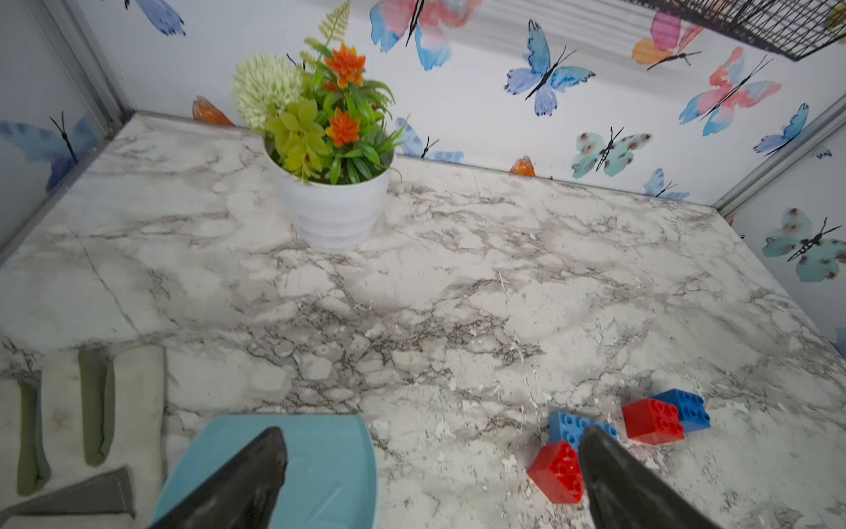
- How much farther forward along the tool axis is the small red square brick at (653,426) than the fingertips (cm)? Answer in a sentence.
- In the gripper's forward direction, the gap from the tips to the small red square brick at (653,426) measures 13.8cm.
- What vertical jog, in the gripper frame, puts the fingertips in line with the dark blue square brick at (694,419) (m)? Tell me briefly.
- It's 0.187m down in the gripper's frame.
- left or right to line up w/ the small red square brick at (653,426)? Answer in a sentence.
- Relative to the gripper, the small red square brick at (653,426) is on the right.
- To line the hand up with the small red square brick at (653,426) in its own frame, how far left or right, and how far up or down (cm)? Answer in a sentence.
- It's 23.1cm to the right and 18.1cm down in the gripper's frame.
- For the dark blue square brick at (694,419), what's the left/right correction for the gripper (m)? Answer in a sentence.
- Relative to the jaws, the side-to-side position of the dark blue square brick at (694,419) is 0.286m to the right.
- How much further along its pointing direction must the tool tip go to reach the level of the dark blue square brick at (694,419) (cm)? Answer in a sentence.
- Depth-wise, along the approach, the dark blue square brick at (694,419) lies in front of the fingers by 15.1cm.
